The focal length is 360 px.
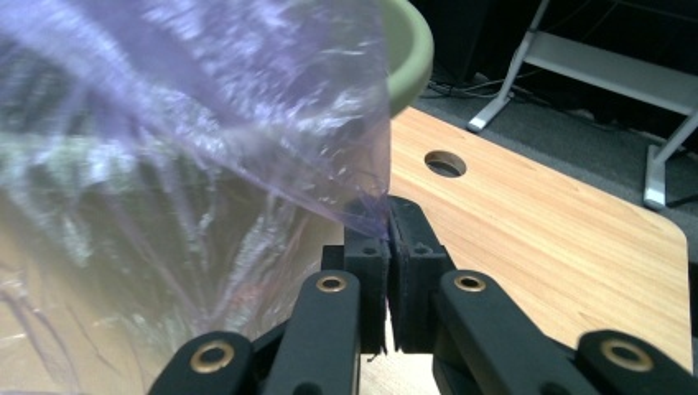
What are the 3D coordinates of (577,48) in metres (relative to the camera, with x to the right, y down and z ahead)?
(1.044, -0.681, 1.621)

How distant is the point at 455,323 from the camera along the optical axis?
0.064 m

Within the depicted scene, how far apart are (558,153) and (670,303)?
1.514 metres

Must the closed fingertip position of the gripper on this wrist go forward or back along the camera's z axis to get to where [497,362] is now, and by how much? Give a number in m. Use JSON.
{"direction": "back", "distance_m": 0.061}

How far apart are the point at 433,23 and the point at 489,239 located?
1.742 m

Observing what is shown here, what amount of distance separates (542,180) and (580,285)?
14.3 cm

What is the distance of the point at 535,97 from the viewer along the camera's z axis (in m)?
1.935

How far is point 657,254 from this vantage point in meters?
0.353

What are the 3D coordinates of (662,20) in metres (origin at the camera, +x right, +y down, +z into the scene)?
(1.313, -0.740, 1.489)

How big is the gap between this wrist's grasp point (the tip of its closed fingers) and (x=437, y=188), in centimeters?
28.5

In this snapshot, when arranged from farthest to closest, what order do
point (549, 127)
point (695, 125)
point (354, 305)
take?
point (549, 127) → point (695, 125) → point (354, 305)

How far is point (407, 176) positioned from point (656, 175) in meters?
1.677

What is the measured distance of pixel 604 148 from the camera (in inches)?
66.77

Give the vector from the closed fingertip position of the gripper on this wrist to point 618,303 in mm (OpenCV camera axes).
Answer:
(223, 85, 192)

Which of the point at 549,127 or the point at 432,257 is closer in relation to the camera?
the point at 432,257

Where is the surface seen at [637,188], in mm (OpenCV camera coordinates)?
(1225, -38, 1502)

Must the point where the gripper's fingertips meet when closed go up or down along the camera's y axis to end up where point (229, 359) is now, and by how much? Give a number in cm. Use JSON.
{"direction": "down", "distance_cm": 1.8}

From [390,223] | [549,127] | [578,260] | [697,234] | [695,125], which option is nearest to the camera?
[390,223]

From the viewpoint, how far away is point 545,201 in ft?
1.275

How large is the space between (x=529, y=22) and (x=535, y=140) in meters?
0.556

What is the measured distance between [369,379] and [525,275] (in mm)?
170

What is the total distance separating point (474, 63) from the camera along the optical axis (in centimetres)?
175.4

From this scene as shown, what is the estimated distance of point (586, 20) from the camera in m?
1.594

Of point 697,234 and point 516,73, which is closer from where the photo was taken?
point 697,234

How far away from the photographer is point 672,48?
1528 millimetres

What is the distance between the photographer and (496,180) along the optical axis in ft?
1.330

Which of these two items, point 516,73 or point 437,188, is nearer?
point 437,188
